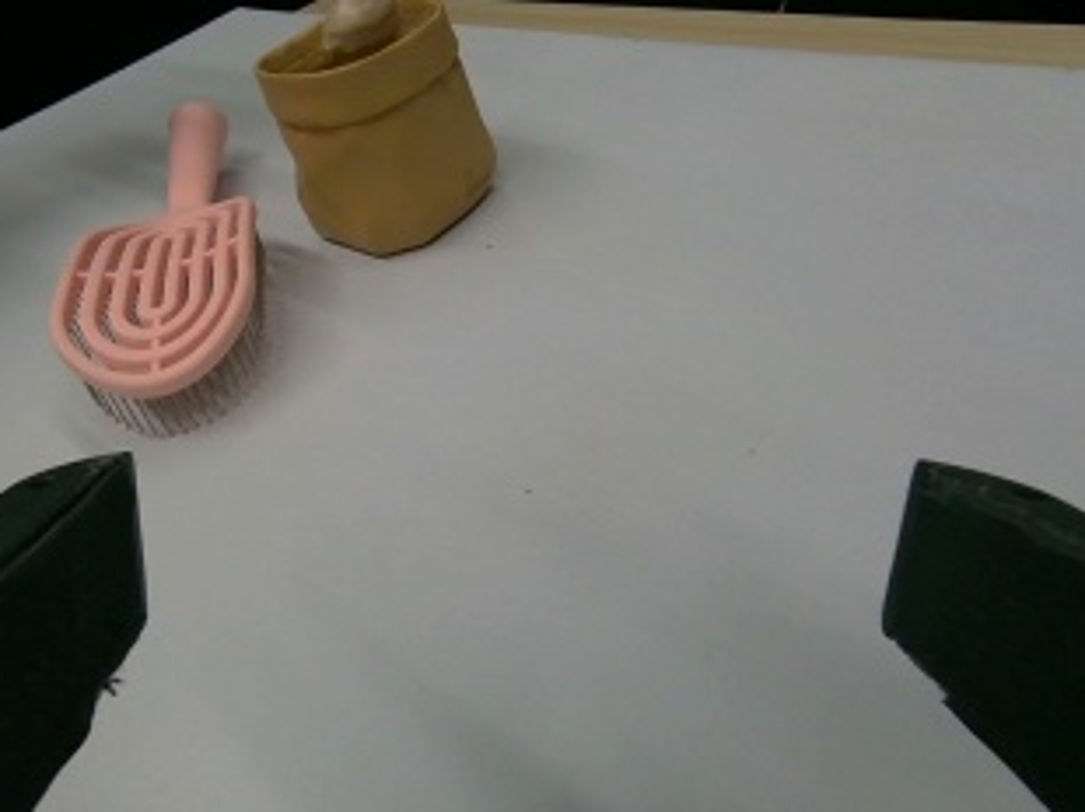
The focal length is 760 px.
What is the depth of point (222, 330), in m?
0.250
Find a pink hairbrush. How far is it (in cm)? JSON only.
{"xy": [155, 309], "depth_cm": 26.2}
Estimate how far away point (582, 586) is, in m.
0.187
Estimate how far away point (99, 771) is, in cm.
18.0
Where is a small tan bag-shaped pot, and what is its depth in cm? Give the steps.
Position in the image: (390, 141)
Edges: (357, 60), (420, 242)
Size in pixels = √((420 - 357)² + (242 - 60)²) = 193 px
Physical size ≈ 7.2 cm
Depth = focal length × physical size / size in pixels = 760 × 7.2 / 193 = 28.4 cm
